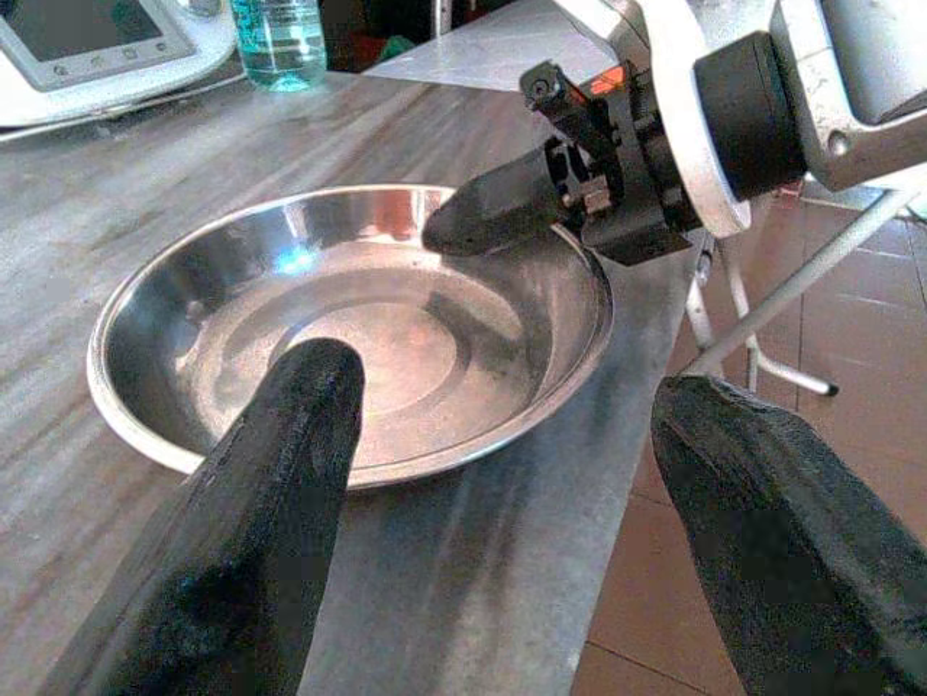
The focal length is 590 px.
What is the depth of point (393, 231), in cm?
26.7
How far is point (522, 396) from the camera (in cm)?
19.6
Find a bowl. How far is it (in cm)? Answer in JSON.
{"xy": [261, 312], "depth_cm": 23.3}
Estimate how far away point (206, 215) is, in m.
0.297
